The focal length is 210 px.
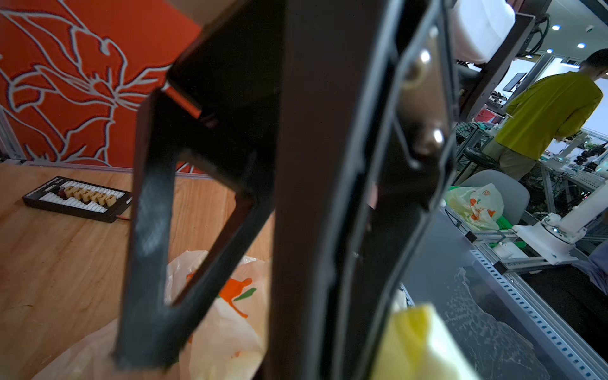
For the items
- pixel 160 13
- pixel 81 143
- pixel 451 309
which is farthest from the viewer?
pixel 81 143

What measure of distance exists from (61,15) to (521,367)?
3.559ft

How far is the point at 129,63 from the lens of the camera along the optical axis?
0.458 m

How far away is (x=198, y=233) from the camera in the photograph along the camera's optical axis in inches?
17.37

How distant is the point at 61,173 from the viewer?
1.509 feet

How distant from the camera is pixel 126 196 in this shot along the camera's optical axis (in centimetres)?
44.1

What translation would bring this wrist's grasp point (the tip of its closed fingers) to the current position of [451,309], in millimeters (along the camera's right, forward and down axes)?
(322, 382, 215)

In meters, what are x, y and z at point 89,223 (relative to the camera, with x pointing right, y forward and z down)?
(-0.403, 0.392, 0.069)

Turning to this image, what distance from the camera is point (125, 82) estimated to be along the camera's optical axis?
1.559 feet

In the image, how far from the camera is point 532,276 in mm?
676

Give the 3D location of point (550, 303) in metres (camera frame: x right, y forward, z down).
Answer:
(0.692, 0.604, 0.320)

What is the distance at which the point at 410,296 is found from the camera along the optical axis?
18.72 inches

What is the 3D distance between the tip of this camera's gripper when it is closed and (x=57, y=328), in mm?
395

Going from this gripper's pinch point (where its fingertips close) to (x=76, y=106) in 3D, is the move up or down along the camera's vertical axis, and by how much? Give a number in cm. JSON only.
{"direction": "up", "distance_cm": 21.3}

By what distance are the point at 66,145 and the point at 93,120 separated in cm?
9.8

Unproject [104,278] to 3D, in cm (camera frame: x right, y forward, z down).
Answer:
(-31.8, 33.4, 14.0)

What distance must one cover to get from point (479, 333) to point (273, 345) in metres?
0.612

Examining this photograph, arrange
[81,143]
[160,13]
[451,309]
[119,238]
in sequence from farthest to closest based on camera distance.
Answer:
[81,143] → [451,309] → [160,13] → [119,238]

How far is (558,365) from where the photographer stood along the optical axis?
17.66 inches

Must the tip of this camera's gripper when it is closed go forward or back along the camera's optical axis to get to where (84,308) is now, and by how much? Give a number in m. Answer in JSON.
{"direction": "forward", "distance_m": 0.205}

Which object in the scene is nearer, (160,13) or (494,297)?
(160,13)

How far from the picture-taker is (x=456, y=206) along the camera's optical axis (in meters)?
1.019

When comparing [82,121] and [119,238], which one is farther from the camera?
[82,121]

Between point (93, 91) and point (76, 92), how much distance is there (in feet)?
0.098

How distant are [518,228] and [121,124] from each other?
1.304 metres

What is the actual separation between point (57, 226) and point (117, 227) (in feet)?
0.272
